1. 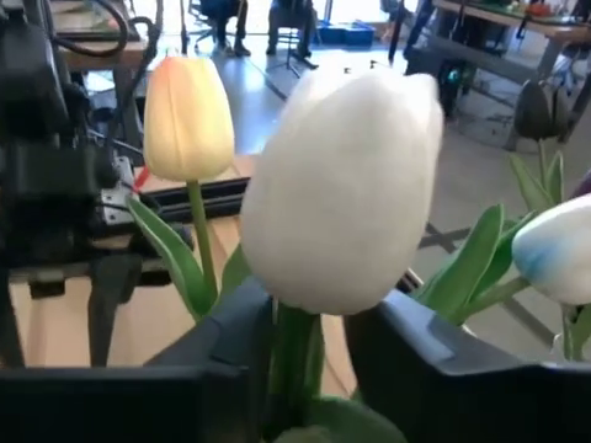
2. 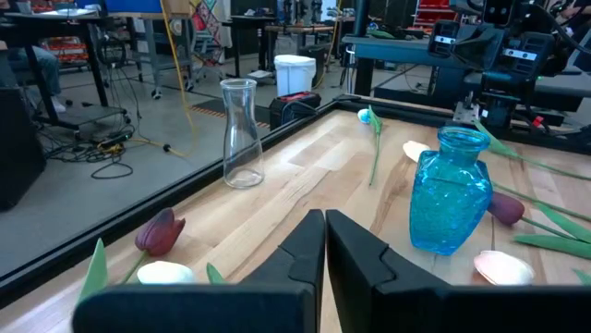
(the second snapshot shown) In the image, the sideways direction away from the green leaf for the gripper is right.
